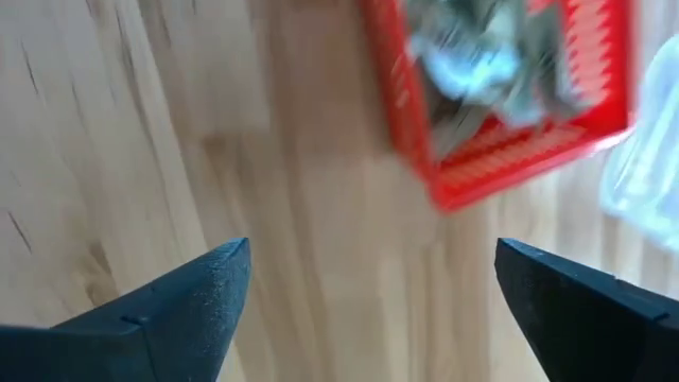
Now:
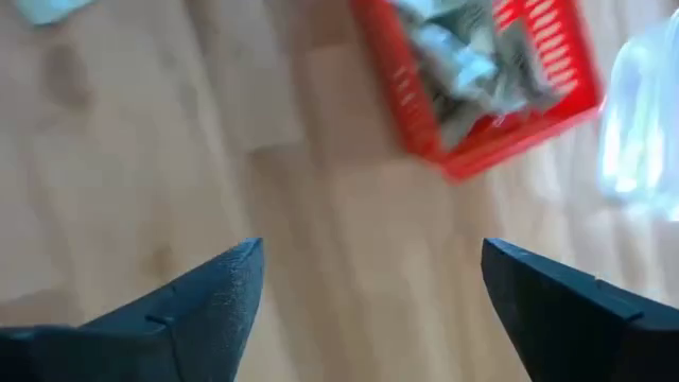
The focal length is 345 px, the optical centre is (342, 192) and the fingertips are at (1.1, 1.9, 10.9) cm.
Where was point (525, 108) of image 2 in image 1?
[539, 118]
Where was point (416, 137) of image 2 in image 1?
[405, 139]
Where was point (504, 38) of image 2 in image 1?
[533, 24]
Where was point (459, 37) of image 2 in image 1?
[477, 20]
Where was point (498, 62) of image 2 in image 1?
[519, 54]
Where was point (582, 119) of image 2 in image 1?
[603, 144]
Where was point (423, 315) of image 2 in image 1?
[390, 321]
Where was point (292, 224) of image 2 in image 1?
[251, 222]
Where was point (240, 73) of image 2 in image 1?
[197, 38]
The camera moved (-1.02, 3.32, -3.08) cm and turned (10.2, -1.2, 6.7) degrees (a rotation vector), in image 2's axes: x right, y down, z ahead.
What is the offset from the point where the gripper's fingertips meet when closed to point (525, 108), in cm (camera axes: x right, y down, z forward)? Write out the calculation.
Same point in image 1: (539, 118)
Lens distortion: small
With the camera's turn undone = (539, 118) rotated by (-10.2, 1.2, -6.7) degrees = (537, 158)
Shift in y = 158 - 108 = 50 px
Pixels from centre = 158 - 192 = -34 px
Depth = (focal length * move down - pixels from centre * move ahead) / shift = (345 * 3.32 - (-34) * (-3.08)) / 50 = (1145.4 - 104.72) / 50 = 1040.68 / 50 = 20.8 cm
Right of the camera = (x - centre x) * depth / focal length = (525 - 342) * 20.8 / 345 = 11.0 cm
Down from the camera = (y - centre y) * depth / focal length = (108 - 192) * 20.8 / 345 = -5.1 cm
From the fingertips = (right, down, depth) - fingertips = (11.0, -5.1, 20.8) - (1.1, 1.9, 10.9) = (9.9, -7.0, 9.9) cm
Would the fingertips close on that exact spot? no
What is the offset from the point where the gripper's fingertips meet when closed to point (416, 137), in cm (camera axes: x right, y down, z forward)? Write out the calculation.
Same point in image 1: (405, 139)
Lens distortion: small
With the camera's turn undone = (405, 139) rotated by (-10.2, 1.2, -6.7) degrees = (409, 193)
Shift in y = 193 - 137 = 56 px
Pixels from centre = 193 - 192 = 1 px
Depth = (focal length * move down - pixels from centre * move ahead) / shift = (345 * 3.32 - 1 * (-3.08)) / 56 = (1145.4 - (-3.08)) / 56 = 1148.48 / 56 = 20.5 cm
Right of the camera = (x - centre x) * depth / focal length = (416 - 342) * 20.5 / 345 = 4.4 cm
Down from the camera = (y - centre y) * depth / focal length = (137 - 192) * 20.5 / 345 = -3.3 cm
From the fingertips = (right, down, depth) - fingertips = (4.4, -3.3, 20.5) - (1.1, 1.9, 10.9) = (3.3, -5.2, 9.6) cm
Would the fingertips close on that exact spot? no
